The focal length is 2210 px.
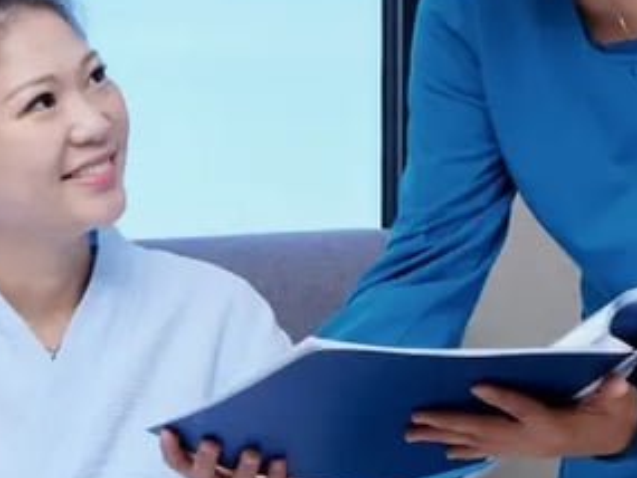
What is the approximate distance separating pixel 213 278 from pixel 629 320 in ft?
2.21

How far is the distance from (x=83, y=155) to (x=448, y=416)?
1.70 feet

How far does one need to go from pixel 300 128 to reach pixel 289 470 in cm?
117

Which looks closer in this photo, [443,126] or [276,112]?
[443,126]

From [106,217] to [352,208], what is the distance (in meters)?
0.93

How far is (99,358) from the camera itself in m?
1.87

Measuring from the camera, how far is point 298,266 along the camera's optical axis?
2.21m

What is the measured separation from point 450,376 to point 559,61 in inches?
15.3

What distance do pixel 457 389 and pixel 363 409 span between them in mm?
72

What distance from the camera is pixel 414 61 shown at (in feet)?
5.92

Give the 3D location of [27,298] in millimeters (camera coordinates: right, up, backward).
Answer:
(-255, -52, -1926)

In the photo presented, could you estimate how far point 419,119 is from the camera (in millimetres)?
1810

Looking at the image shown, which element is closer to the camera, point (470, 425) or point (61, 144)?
point (470, 425)

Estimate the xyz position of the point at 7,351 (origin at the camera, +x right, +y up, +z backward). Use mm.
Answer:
(-264, -96, -1866)

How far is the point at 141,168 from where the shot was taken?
8.76ft

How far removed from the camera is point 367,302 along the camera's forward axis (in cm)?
180

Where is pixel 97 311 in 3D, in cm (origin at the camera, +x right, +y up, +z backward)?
(-19, -6, -190)

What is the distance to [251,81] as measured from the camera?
2709 millimetres

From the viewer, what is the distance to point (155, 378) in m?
1.87

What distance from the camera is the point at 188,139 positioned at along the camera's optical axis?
268cm

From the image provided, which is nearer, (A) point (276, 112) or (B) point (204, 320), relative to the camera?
(B) point (204, 320)

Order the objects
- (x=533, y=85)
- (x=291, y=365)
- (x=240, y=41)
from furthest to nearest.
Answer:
(x=240, y=41) > (x=533, y=85) > (x=291, y=365)

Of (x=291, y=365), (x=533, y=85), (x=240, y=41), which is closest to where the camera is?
(x=291, y=365)
